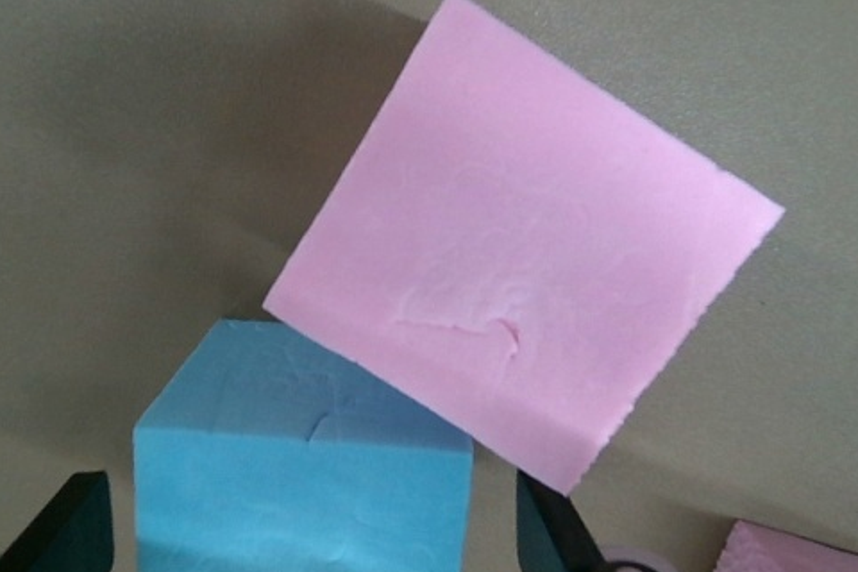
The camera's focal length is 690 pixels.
If the image is revealed gradually from the bottom up, which of the pink block at (517, 249) or the light blue block at (302, 490) appears last? the pink block
If this photo were flipped top to bottom, would the light blue block at (302, 490) appear to the right or left of the pink block at (517, 249)? left
Drawing a vertical line through the light blue block at (302, 490), how many of the pink block at (517, 249) and the light blue block at (302, 490) lie strictly to its right in the picture: none or one? one
